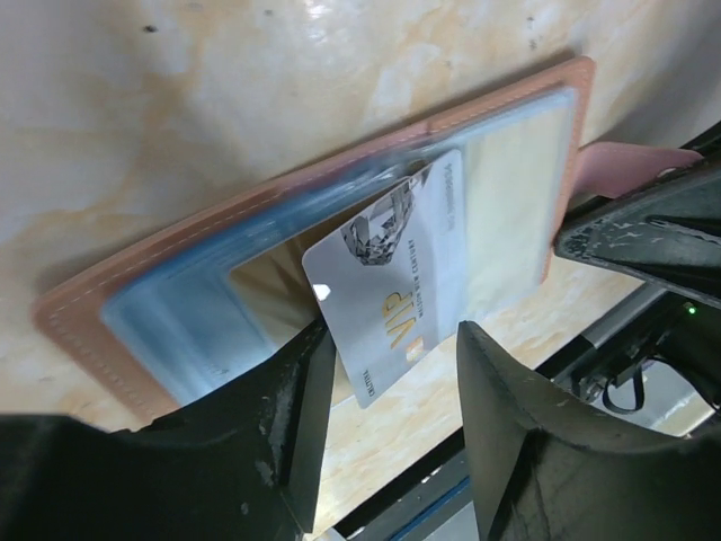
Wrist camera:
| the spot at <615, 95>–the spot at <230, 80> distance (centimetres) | 13.4 |
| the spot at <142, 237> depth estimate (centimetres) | 11.1 |
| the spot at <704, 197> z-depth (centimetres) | 15.9 |
